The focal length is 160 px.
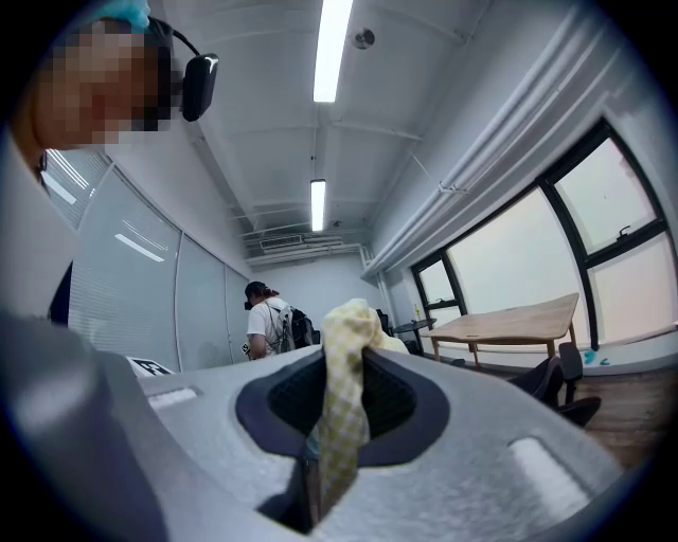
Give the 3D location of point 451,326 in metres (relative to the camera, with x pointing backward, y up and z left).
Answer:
(-1.613, -0.700, -1.319)

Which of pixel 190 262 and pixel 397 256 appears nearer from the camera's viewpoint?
pixel 190 262

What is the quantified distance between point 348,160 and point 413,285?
2786 mm

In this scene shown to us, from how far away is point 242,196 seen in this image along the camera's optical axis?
253.5cm

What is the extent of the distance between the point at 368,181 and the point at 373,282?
100.24 inches

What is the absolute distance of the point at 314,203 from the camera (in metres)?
2.44

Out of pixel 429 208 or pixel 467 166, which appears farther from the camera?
pixel 429 208

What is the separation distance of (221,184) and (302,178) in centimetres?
153.9

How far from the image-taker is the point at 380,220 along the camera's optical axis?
3639 mm

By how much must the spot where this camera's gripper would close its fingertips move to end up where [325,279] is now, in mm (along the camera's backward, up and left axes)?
(-4089, -277, 373)

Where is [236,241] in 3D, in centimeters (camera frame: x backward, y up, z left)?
(-325.0, 58.1, 234.1)

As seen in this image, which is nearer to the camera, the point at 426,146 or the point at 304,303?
the point at 426,146

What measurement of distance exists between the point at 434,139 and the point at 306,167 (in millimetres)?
2049

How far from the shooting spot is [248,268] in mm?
3785

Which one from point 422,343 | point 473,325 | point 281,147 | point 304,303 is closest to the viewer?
point 473,325

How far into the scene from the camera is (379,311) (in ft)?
11.98

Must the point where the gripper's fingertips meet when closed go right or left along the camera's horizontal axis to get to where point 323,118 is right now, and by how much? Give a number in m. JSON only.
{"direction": "left", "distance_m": 0.205}

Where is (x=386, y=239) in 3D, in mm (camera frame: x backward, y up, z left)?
(-3539, 631, -1043)

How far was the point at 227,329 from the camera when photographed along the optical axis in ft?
7.47

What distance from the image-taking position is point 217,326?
202.7cm

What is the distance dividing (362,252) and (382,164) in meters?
2.17

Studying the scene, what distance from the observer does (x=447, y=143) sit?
148.1cm

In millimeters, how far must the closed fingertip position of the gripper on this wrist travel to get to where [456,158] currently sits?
2366

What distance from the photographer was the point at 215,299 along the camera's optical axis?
7.061 feet

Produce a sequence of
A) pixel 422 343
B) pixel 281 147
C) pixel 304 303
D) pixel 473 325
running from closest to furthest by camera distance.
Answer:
pixel 473 325
pixel 281 147
pixel 422 343
pixel 304 303

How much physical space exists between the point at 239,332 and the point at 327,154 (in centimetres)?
345.1

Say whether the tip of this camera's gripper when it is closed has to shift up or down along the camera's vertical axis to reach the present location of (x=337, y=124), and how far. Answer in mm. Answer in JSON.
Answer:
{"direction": "up", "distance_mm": 1849}
